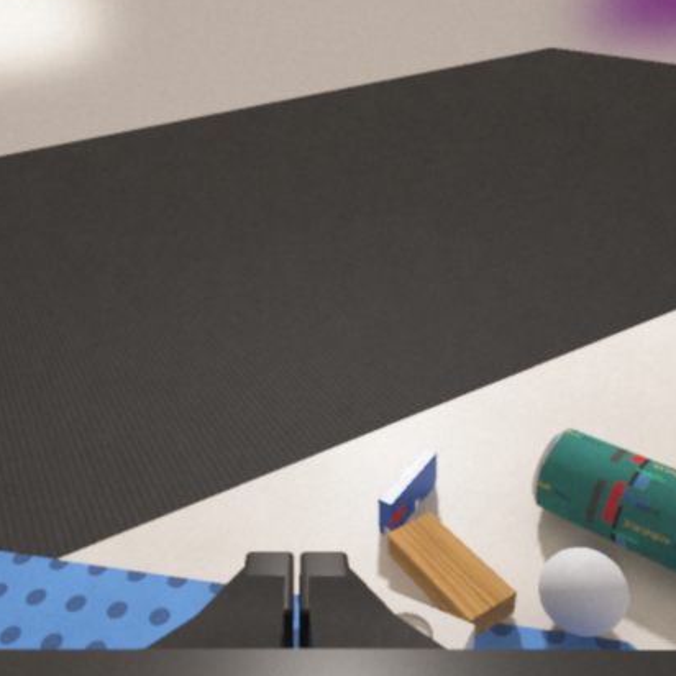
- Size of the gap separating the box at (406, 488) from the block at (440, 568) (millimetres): 10
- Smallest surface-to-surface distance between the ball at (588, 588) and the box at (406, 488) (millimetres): 91
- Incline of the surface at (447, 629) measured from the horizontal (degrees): 0
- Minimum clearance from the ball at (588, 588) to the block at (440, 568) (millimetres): 11
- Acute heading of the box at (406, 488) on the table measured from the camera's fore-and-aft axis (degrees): 37
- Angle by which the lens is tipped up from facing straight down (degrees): 60
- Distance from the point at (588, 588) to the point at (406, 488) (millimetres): 122
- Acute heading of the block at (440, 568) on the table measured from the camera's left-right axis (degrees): 58
